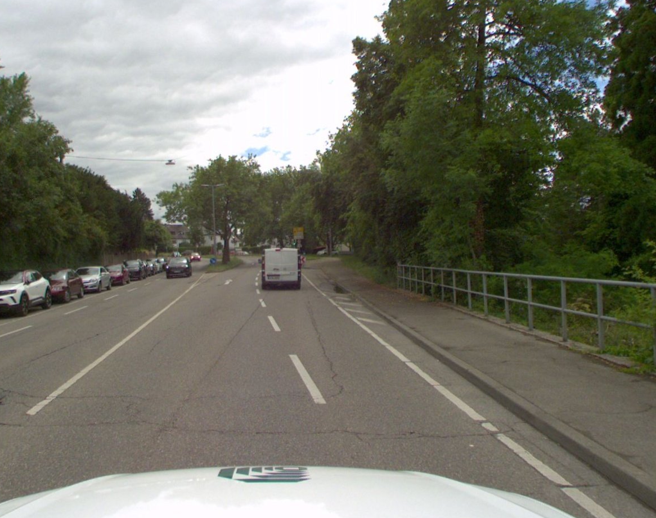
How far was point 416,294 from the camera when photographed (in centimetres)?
1957

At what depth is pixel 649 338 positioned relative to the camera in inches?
278

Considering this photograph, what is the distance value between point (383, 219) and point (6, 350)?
60.2ft

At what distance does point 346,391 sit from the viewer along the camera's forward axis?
652cm

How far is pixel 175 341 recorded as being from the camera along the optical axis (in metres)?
10.0

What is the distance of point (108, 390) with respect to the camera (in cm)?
621

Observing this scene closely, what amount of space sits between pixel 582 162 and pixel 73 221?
25720mm

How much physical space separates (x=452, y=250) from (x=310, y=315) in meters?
4.54

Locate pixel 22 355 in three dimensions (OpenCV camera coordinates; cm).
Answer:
(-516, 161, 853)

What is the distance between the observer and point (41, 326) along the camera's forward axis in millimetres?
12969

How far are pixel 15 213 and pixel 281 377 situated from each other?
59.7 feet

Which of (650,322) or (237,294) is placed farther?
(237,294)

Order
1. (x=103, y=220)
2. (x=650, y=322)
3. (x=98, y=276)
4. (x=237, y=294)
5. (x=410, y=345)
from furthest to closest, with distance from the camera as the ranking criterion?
(x=103, y=220), (x=98, y=276), (x=237, y=294), (x=410, y=345), (x=650, y=322)

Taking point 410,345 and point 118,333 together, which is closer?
point 410,345

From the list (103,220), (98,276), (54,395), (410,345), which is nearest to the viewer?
(54,395)

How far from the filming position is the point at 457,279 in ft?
52.7

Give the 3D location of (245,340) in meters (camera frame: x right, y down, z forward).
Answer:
(-1.63, 1.52, 10.17)

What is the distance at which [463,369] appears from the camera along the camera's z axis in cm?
746

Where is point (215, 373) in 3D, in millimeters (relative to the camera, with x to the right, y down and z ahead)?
(-1575, 1532, 7252)

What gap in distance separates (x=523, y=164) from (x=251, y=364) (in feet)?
49.8

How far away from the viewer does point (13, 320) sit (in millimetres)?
15188

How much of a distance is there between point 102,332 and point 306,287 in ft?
52.0

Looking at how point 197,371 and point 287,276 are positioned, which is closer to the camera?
point 197,371
